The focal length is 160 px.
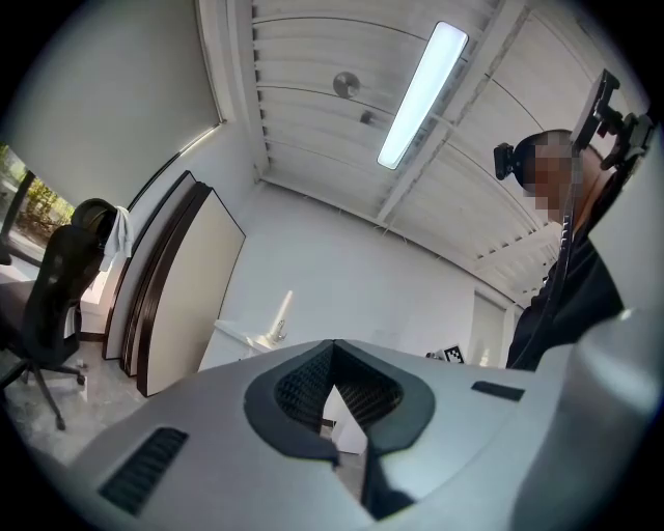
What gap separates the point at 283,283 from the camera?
6.200ft

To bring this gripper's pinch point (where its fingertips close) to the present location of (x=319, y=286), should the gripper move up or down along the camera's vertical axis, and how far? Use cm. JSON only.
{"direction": "down", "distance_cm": 21.2}

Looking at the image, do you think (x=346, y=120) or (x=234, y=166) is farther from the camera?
(x=234, y=166)

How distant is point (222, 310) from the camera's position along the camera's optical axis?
65.87 inches

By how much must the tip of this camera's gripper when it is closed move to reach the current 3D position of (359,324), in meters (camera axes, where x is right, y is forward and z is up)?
(0.309, 1.719, -0.662)

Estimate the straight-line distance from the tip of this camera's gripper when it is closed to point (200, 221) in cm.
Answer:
161.6

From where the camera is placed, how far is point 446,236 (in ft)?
7.06

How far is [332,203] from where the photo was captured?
2.23 meters

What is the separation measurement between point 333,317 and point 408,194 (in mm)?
1836

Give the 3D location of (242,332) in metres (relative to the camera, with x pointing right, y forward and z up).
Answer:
(-0.858, 1.295, -0.633)

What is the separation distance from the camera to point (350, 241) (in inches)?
86.68

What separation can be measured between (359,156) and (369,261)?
4.446 ft

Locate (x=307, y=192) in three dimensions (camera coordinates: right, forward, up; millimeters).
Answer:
(-386, 2213, 1099)

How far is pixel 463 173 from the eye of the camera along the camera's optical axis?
1.25m

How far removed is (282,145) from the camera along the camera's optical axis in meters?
1.81

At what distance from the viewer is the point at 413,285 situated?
208.3 cm

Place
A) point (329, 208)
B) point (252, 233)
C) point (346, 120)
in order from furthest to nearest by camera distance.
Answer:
point (329, 208), point (252, 233), point (346, 120)

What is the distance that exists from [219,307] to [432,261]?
3.06m

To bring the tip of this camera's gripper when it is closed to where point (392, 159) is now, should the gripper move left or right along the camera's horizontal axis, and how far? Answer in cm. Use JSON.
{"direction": "right", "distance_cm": 51.2}

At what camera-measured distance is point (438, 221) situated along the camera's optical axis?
1.98 metres

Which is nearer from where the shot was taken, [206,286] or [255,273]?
[206,286]

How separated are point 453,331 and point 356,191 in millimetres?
2551

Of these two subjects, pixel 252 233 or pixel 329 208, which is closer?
pixel 252 233

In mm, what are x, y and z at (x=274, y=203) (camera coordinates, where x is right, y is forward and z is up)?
(-921, 2277, 967)

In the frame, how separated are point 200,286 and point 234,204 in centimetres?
135.2

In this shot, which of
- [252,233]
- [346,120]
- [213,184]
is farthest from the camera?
[252,233]

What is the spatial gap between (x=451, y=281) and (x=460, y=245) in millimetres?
614
